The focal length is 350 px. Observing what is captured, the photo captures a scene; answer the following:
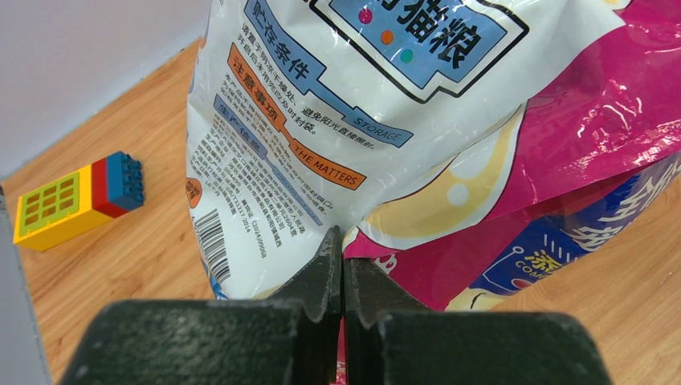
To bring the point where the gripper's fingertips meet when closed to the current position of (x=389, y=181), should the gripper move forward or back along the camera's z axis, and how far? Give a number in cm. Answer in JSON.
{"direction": "back", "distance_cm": 3.3}

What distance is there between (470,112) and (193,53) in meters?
0.505

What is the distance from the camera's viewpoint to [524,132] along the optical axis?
0.090 meters

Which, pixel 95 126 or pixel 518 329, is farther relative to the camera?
pixel 95 126

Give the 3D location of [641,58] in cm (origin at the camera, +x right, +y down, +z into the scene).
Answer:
(6.9, -3.2, 8.0)

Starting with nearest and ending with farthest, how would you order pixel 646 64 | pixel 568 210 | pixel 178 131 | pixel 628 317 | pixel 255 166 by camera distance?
pixel 646 64 < pixel 568 210 < pixel 255 166 < pixel 628 317 < pixel 178 131

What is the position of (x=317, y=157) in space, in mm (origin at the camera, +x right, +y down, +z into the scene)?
(-10, -14, 125)

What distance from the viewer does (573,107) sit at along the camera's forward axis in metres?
0.086

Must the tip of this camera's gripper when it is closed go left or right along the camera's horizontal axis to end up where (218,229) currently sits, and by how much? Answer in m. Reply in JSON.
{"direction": "left", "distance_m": 0.060}

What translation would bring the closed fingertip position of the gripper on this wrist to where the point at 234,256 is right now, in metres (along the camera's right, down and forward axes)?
(-0.050, 0.010, 0.010)

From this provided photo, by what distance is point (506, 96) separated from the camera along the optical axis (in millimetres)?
93

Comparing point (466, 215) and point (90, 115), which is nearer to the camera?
point (466, 215)

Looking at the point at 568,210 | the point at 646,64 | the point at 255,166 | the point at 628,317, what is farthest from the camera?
the point at 628,317

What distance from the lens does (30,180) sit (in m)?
0.462

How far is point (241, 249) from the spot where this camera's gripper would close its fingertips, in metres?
0.048

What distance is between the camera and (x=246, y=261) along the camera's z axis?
15.6cm

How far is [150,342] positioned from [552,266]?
17.5 centimetres

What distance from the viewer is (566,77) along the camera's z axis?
0.289ft

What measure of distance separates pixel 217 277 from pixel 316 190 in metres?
0.070

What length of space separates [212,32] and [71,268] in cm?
39.4

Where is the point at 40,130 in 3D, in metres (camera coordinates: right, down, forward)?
(-0.431, -0.092, 0.483)

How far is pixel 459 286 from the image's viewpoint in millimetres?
190

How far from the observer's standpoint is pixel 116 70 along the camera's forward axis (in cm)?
48.9

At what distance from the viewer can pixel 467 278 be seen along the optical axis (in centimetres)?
18.5

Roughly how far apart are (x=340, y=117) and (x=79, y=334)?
0.400 m
